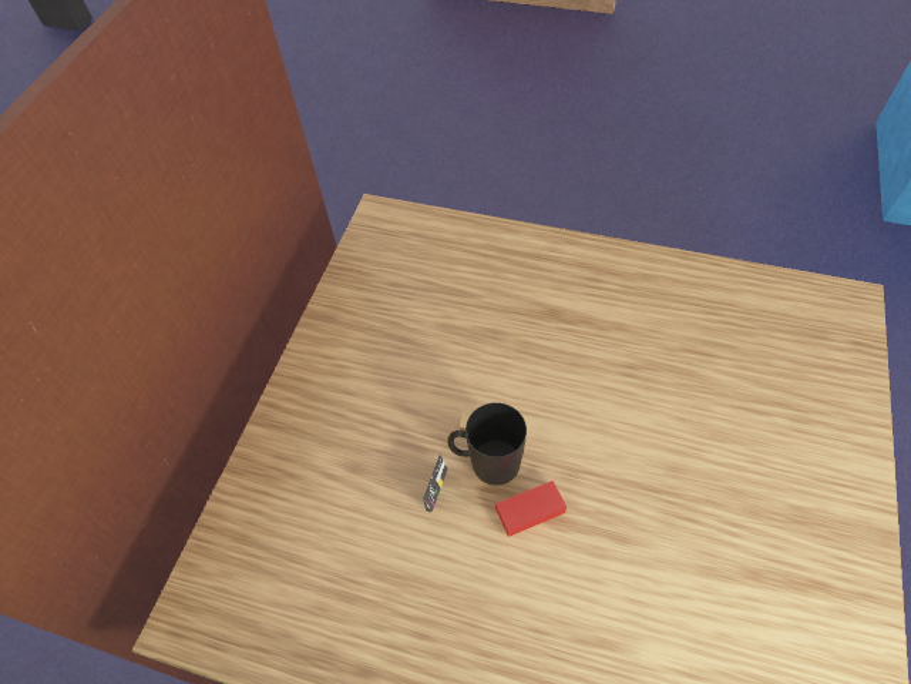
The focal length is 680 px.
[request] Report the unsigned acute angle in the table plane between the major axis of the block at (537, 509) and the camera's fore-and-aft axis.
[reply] 72 deg
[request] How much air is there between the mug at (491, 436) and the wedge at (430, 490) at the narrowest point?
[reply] 0.6 inches
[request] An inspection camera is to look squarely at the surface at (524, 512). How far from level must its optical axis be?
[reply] 90 deg
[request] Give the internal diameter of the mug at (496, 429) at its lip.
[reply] 3.3 inches
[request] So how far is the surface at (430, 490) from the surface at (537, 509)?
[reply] 6.3 inches
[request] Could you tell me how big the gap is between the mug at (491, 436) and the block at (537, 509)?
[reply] 1.2 inches
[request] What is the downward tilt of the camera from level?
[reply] 56 deg
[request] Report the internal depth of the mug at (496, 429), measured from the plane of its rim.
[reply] 4.4 inches
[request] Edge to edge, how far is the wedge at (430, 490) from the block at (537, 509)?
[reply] 3.5 inches
